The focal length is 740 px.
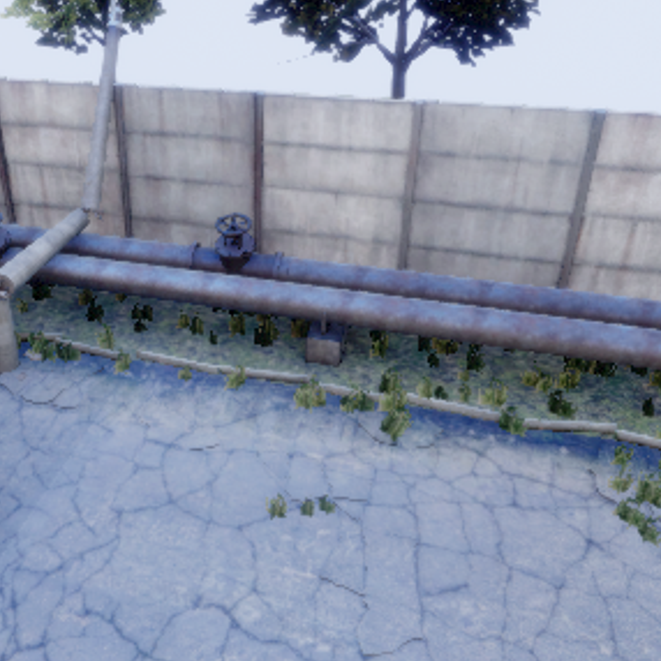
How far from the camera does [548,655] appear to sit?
8.67 metres

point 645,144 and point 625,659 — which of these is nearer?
point 625,659

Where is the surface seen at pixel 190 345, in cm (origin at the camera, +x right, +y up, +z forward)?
(-254, -23, 1297)

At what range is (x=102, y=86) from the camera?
13.5m

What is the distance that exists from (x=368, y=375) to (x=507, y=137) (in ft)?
15.9

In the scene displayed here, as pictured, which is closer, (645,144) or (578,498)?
(578,498)

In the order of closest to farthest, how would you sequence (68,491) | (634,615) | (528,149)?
(634,615), (68,491), (528,149)

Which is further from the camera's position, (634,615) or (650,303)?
(650,303)

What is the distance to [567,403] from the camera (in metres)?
11.9

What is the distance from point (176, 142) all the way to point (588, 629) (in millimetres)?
10465

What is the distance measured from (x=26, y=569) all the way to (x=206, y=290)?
5.33 m

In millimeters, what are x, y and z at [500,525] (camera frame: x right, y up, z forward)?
(2023, -2391, 10127)

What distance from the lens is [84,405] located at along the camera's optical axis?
1137 centimetres

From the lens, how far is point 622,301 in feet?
41.3

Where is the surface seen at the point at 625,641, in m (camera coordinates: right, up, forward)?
(3.01, -3.24, 8.92)

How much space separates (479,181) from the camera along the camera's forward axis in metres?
13.8

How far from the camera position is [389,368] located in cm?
1198

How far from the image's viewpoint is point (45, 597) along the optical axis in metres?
8.48

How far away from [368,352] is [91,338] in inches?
194

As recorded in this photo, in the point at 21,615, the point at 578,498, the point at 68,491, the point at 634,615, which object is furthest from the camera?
the point at 578,498

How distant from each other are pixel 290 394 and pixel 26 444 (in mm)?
4132

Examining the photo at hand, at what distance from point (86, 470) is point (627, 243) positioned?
10032mm

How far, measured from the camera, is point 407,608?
29.2ft
